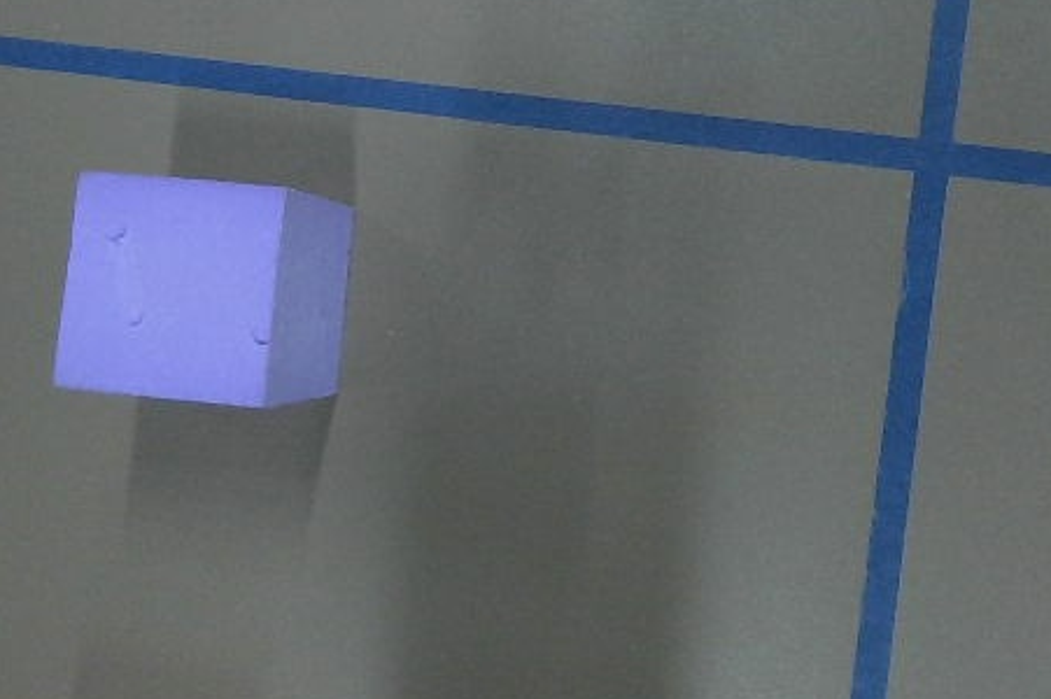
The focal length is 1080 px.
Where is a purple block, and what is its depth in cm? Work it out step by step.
Position in the image: (203, 285)
Opposite edges: (69, 277), (342, 305)
Span in the image = sqrt((342 - 69)**2 + (305 - 277)**2) = 274 px
Real span ~ 8.0 cm
Distance = focal length * real span / span in the image = 1080 * 8.0 / 274 = 31.5 cm
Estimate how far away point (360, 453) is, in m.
0.348
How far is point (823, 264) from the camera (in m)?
0.335
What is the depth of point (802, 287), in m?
0.335
